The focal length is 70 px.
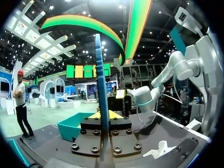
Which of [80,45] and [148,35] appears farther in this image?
[80,45]

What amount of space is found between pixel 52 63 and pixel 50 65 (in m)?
0.792

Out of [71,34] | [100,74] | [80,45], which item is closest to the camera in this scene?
[100,74]

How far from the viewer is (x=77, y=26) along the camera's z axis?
317.8cm

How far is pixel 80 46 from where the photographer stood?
518.8cm

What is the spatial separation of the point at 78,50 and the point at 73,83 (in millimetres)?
3181

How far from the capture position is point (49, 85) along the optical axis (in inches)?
171.58

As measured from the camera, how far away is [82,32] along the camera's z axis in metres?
3.848

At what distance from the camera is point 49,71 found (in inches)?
254.39

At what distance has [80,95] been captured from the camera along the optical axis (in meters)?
6.392

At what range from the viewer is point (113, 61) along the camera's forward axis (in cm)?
693.1

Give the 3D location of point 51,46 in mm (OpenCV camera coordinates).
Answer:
(-4295, -2763, 3730)

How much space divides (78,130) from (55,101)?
587.6 cm

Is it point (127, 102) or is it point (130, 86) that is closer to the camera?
point (127, 102)

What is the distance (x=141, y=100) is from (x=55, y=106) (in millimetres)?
5991

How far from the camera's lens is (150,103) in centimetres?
38.4

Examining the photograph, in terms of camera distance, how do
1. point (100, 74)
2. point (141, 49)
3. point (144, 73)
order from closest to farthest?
point (100, 74), point (144, 73), point (141, 49)

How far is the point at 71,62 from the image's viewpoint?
6666 mm

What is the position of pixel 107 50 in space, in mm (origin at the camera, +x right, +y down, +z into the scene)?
(-229, -2791, 5719)

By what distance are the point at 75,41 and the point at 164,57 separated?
838.0 centimetres

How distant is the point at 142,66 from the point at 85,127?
2.589 metres

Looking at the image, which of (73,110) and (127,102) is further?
(73,110)

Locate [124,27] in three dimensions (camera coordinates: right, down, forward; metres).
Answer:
(1.017, -3.773, 3.872)
